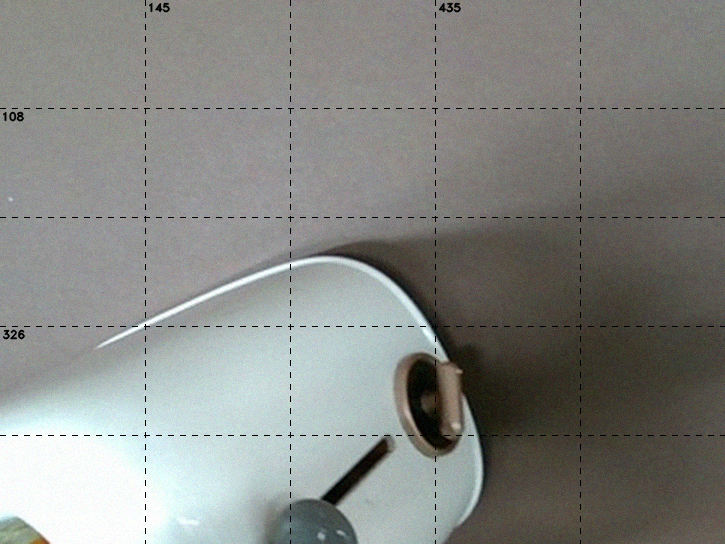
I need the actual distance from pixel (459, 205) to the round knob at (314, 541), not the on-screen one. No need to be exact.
Approximately 15 cm
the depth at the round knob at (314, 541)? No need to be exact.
Approximately 20 cm
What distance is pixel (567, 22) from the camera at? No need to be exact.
Approximately 26 cm
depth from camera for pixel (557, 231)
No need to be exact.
Approximately 28 cm
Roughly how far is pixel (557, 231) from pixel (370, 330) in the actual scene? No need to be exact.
Approximately 8 cm
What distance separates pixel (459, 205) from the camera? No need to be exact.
Approximately 30 cm
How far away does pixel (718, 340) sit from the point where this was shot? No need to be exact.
Approximately 26 cm
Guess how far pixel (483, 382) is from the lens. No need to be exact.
Approximately 31 cm
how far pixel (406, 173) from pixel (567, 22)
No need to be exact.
Approximately 8 cm
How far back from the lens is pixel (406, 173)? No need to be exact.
Approximately 30 cm
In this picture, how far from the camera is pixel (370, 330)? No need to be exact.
Approximately 28 cm
